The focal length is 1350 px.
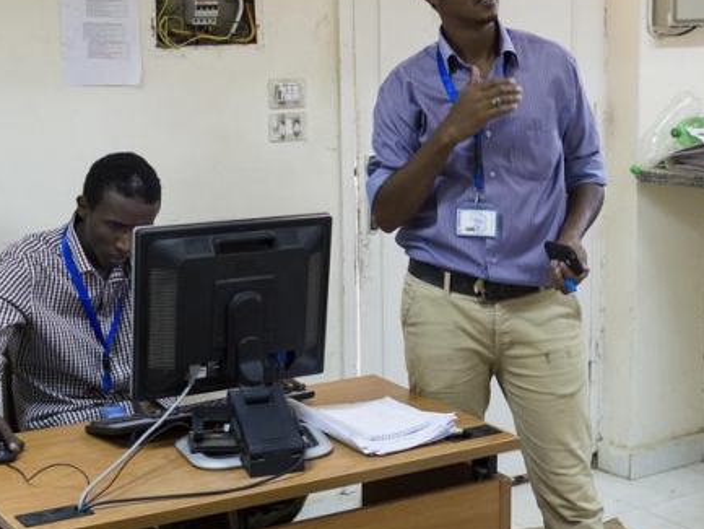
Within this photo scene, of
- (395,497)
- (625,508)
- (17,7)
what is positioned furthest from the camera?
(625,508)

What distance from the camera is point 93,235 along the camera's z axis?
2943mm

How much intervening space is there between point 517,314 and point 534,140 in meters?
0.37

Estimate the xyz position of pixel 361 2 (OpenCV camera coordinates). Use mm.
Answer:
(30, -764, 3977)

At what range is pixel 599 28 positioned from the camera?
4326 millimetres

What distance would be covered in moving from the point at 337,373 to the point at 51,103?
1.16 metres

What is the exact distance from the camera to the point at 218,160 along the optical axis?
384cm

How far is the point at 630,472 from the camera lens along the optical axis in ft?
14.7

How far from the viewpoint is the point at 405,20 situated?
404 centimetres

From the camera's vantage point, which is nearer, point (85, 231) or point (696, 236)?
point (85, 231)

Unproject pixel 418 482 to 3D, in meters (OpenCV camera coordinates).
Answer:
(0.13, 0.44, 2.74)

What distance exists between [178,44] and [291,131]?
0.41 m

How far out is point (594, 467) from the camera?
4578mm

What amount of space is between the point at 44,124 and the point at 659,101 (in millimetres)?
1929

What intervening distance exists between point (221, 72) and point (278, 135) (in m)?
0.24

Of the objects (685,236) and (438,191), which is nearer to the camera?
(438,191)

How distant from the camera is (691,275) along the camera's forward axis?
4.54 meters

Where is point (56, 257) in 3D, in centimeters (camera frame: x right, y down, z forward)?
(-61, -1, 293)

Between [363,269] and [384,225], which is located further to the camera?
[363,269]

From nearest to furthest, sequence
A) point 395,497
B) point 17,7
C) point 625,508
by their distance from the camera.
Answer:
1. point 395,497
2. point 17,7
3. point 625,508

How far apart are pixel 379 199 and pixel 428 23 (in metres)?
1.37

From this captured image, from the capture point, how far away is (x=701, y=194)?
4.48m

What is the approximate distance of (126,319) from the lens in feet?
9.83
